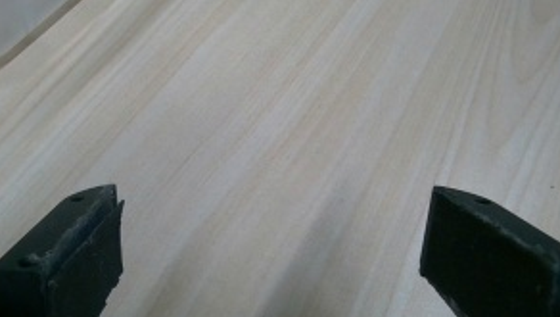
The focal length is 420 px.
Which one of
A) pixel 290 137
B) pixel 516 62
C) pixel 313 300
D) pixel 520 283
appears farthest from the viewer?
pixel 516 62

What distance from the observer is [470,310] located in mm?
82

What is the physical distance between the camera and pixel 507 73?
19.3 cm

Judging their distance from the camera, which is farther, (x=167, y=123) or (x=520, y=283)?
(x=167, y=123)

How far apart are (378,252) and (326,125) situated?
0.050 metres

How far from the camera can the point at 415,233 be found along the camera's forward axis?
0.480 feet

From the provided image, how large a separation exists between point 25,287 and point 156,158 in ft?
0.277

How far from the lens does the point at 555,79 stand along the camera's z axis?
197mm

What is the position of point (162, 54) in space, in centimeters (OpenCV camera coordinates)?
(-4.6, -4.1, 16.1)

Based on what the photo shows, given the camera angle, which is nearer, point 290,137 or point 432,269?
point 432,269

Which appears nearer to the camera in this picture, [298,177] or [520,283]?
[520,283]

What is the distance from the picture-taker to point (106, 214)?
80 mm

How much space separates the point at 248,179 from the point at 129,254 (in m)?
0.046

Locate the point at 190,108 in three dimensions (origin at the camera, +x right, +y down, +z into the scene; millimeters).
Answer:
(-33, -18, 152)

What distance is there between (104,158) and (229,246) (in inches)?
2.04

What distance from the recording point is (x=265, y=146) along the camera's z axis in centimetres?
15.0

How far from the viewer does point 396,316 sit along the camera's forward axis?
0.429 feet

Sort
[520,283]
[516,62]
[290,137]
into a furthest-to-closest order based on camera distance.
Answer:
[516,62], [290,137], [520,283]

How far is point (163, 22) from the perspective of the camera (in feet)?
0.554

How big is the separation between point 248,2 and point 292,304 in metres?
0.127

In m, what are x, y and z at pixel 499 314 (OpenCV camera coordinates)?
(0.038, 0.027, 0.076)

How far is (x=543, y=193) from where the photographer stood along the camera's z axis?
0.543 feet

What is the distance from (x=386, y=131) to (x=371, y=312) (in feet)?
0.225
